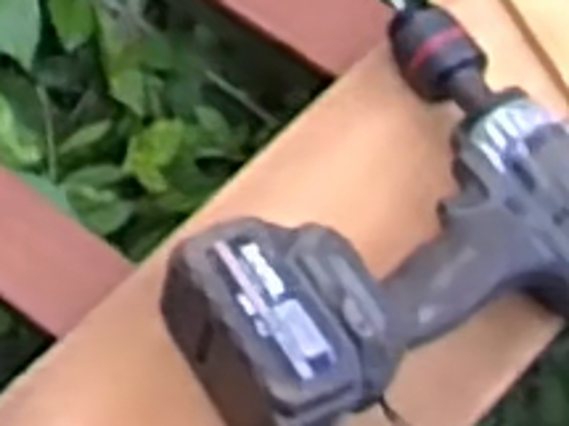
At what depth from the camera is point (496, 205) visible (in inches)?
33.22

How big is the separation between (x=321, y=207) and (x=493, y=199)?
9.9cm

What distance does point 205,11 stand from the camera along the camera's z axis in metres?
1.035

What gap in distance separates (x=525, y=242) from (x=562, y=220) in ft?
0.072

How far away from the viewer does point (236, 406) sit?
0.770m

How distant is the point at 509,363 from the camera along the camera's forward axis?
84.7 cm

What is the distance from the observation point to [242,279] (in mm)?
762

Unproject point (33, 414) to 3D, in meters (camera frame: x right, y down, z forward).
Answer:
(-0.131, 0.106, 0.782)

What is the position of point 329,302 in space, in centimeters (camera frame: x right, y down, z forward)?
(2.2, 4.5, 76.4)

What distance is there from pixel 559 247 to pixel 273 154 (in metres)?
0.173

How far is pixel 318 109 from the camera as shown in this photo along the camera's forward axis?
2.979 feet

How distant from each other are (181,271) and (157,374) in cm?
6.9

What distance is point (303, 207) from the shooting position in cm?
88.7

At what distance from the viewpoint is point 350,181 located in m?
0.896

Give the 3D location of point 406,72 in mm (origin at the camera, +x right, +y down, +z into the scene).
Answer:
(71, -83, 911)

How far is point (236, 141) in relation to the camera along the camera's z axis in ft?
3.598
